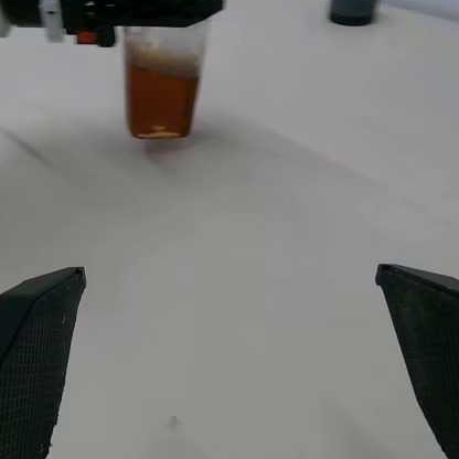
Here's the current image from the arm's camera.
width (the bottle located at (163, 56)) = 5 centimeters
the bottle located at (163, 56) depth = 31 centimeters
